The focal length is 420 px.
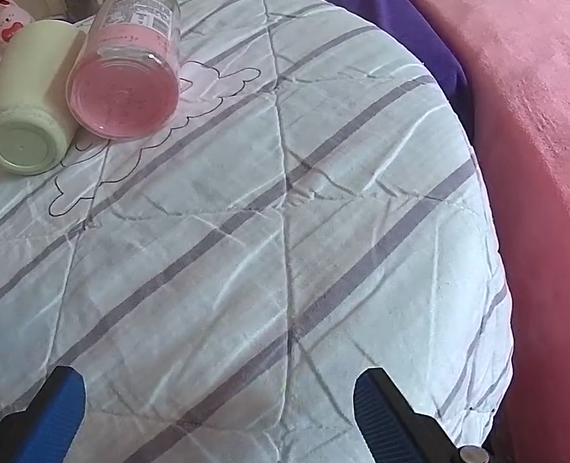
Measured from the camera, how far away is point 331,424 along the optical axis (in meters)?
0.132

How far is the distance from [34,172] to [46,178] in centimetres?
1.2

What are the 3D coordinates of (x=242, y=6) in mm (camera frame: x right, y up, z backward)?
(-30, 203, -335)

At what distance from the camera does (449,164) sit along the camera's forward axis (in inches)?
7.87

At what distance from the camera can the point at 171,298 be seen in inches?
6.63

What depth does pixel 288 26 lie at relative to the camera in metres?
0.298

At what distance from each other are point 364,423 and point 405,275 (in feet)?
0.233

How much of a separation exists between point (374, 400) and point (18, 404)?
5.98 inches

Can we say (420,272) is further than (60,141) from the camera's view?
No

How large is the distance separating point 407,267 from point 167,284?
102mm

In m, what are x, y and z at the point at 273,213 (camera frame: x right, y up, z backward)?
(-0.005, 0.008, -0.189)

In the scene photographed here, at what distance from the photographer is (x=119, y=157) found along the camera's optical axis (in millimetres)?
236

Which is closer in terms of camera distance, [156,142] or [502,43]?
[156,142]

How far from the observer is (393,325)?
0.152m

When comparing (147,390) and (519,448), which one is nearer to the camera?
(147,390)

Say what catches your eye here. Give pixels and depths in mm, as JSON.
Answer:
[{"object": "striped quilted cloth", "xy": [239, 275], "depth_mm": 171}]

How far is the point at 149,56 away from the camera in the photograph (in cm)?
20.8

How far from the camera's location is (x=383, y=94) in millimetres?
232
